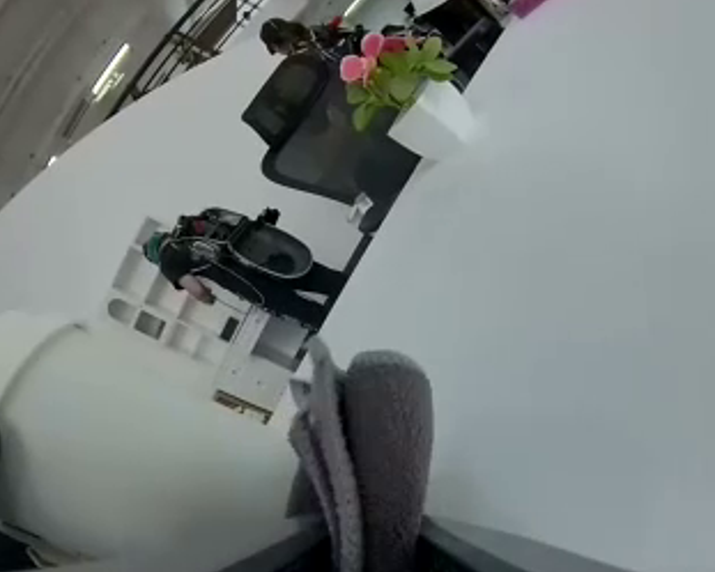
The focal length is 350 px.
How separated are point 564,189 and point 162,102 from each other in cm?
372.0

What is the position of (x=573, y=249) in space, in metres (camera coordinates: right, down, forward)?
(0.101, -0.020, 0.149)

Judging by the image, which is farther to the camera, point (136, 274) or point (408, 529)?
point (136, 274)

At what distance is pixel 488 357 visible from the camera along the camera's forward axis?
16.2 cm

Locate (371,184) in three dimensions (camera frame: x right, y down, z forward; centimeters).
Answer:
(4.1, -31.3, 107.9)

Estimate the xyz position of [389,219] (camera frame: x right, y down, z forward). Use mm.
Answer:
(41, -88, 458)

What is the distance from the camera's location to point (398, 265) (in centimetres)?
34.3

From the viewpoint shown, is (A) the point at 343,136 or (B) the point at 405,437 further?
(A) the point at 343,136

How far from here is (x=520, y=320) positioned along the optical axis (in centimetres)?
15.6

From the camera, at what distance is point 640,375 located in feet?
0.294

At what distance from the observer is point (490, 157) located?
0.289 m

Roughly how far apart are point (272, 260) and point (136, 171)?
6.722 ft

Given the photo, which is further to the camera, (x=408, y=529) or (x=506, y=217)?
(x=506, y=217)

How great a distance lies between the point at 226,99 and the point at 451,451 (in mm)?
3684

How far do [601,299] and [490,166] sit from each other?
0.192m

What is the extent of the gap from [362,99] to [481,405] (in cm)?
33.6

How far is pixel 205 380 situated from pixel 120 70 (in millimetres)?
7212

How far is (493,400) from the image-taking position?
142 millimetres

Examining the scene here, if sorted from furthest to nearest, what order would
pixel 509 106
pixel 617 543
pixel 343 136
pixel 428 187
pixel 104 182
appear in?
1. pixel 104 182
2. pixel 343 136
3. pixel 428 187
4. pixel 509 106
5. pixel 617 543

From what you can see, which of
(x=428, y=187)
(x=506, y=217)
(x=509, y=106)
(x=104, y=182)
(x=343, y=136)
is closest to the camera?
(x=506, y=217)

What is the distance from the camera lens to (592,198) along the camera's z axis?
15.5 centimetres

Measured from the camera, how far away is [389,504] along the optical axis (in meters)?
0.066

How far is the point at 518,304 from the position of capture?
16.4 centimetres
